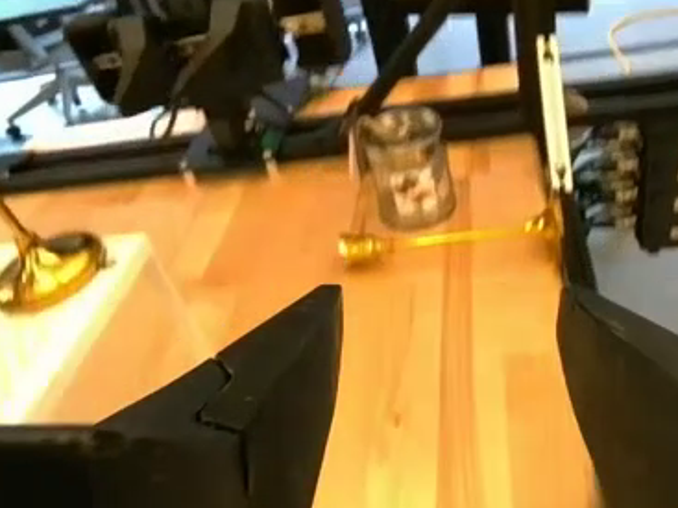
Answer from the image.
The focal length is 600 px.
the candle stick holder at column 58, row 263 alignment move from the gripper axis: left 21 centimetres, then down 9 centimetres
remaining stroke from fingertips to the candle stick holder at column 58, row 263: 22 centimetres
